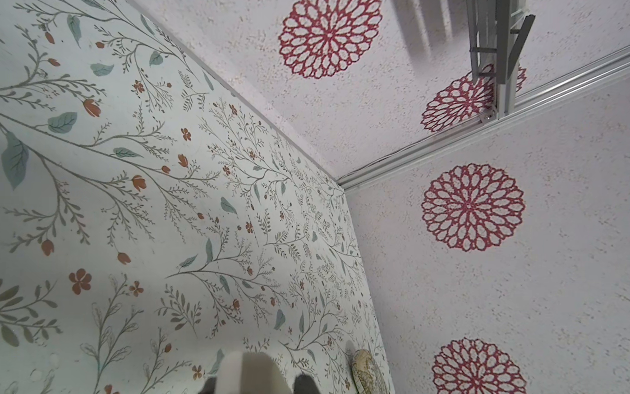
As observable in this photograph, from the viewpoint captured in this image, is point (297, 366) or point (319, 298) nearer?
point (297, 366)

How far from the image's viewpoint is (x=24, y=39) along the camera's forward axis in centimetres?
21.7

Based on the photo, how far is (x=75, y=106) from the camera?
0.779 feet

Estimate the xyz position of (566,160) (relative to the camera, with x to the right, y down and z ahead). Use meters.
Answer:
(0.530, -0.068, 0.773)

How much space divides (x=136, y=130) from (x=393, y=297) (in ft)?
2.426

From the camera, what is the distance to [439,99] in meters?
0.760

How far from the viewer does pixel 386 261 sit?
87.2cm

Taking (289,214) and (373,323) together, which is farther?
(373,323)

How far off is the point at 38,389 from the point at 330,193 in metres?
0.684

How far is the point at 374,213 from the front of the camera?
92.5cm

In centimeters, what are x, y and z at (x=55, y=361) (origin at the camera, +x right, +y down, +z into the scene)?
(-16.6, 9.9, 16.2)

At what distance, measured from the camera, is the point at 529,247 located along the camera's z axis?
75.2 centimetres

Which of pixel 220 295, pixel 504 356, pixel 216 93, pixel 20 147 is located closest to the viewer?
pixel 20 147

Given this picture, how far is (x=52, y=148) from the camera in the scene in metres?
0.207

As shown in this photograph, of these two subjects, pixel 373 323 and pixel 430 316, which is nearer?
pixel 373 323

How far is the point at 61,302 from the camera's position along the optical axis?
177 mm

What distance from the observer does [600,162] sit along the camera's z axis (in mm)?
748

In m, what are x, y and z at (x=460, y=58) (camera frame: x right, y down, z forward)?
(0.272, -0.250, 0.670)

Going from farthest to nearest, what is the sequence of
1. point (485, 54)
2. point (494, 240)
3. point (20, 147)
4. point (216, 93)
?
point (494, 240)
point (485, 54)
point (216, 93)
point (20, 147)

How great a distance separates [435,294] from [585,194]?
0.350 m

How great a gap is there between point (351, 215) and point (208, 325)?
0.706 m

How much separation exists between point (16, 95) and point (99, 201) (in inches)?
3.66

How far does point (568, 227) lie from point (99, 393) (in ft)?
2.852
